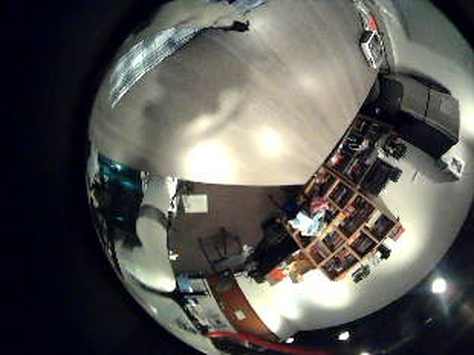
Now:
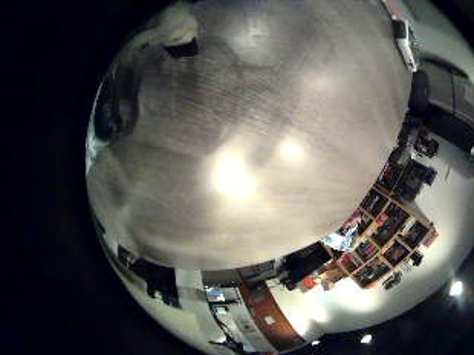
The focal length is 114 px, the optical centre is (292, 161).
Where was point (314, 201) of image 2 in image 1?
[284, 119]
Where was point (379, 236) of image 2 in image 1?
[346, 227]
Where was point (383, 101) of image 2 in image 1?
[336, 75]
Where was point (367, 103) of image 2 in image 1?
[323, 70]
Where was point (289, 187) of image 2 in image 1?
[271, 95]
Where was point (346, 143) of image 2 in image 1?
[307, 86]
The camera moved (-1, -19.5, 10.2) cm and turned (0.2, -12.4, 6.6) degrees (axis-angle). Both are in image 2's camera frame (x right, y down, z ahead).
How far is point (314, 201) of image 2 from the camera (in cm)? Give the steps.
Same point in image 1: (284, 119)
Lens distortion: small
With the camera's turn undone = (284, 119) rotated by (-0.2, 12.4, -6.6) degrees = (304, 119)
Shift in y = 119 − 201 = -82 px
Pixels from centre = 119 − 161 = -42 px
Depth = (focal length × move down − pixels from centre × move ahead) / shift = (114 × (-19.5) − (-42) × 10.2) / (-82) = (-2223 − (-428.4)) / (-82) = -1794.6 / (-82) = 21.9 cm
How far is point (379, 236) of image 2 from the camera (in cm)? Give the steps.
Same point in image 1: (346, 227)
Lens distortion: too large to triangulate
Estimated depth ≈ 132.4 cm
